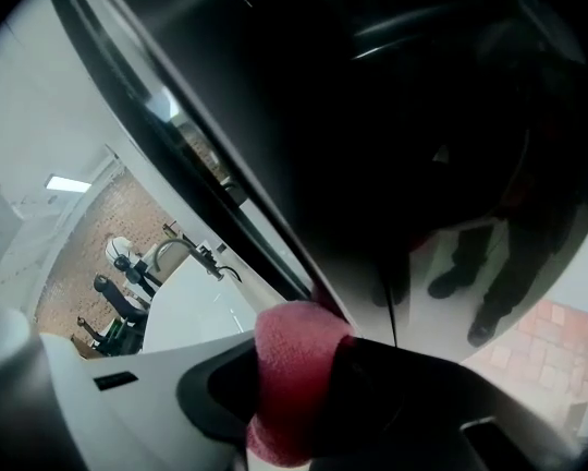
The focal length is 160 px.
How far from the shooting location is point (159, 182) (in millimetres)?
1739

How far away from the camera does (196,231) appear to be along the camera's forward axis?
2164 mm

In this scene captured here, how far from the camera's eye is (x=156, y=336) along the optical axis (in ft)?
2.19

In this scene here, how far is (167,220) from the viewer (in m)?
2.75

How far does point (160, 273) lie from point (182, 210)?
1044 millimetres

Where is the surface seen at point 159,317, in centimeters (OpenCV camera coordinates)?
(-89.1, 52.9, 82.2)

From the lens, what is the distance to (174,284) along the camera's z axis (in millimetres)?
1095

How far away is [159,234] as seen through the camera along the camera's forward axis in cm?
268.7

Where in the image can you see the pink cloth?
(294,382)

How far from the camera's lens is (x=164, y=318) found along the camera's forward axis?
31.18 inches

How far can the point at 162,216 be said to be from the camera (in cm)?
268.4

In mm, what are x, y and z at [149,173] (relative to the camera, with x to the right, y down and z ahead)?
(-1833, -819, 1643)
